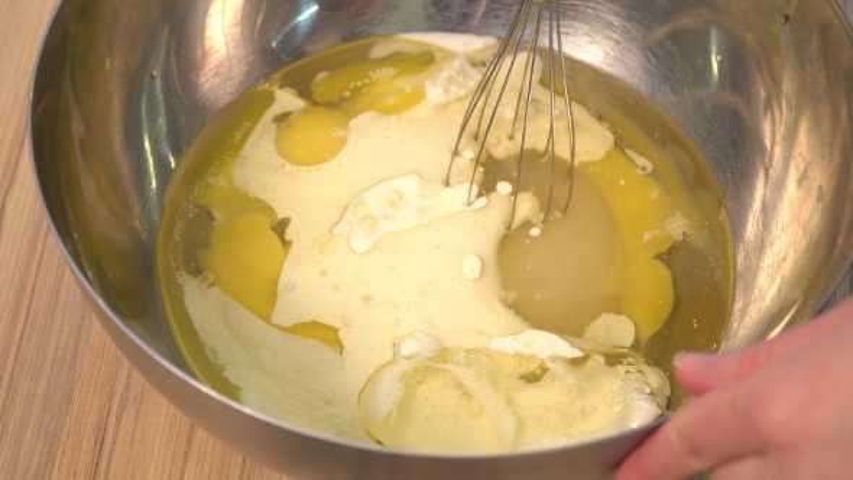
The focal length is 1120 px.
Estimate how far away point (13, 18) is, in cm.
52.8
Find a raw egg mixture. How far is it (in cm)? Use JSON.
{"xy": [418, 259], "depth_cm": 51.6}
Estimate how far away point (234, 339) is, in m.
0.49
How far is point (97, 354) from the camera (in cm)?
45.7
